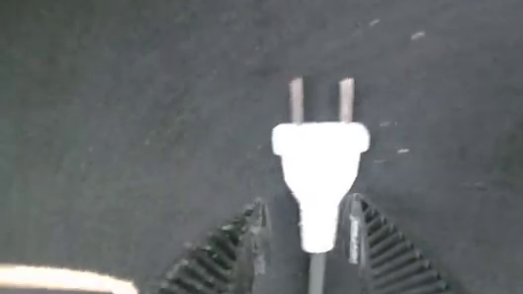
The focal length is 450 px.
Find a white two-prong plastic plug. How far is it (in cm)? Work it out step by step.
Location: (319, 151)
Opposite edges: (284, 173), (367, 148)
Size in pixels = sqrt((367 - 284)^2 + (173 - 148)^2) = 87 px
Actual size: about 2.4 cm
Depth = focal length * actual size / size in pixels = 450 * 2.4 / 87 = 12.4 cm
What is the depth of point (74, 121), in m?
0.12
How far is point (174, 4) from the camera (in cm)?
11.0
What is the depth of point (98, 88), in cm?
11.6
